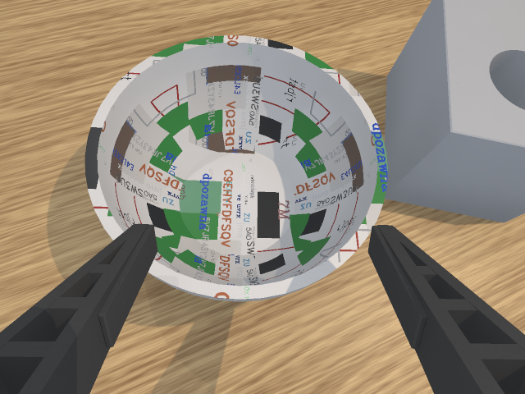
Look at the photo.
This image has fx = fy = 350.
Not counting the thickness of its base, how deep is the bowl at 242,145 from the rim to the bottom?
0.052 meters.
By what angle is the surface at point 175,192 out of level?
45 degrees.
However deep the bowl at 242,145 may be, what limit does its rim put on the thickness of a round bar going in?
0.107 meters.
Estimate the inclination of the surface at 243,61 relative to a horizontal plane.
83 degrees.
